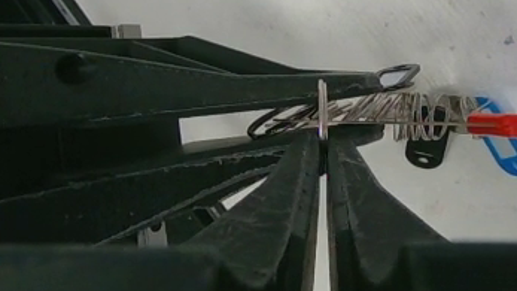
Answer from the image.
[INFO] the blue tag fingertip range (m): 0.208
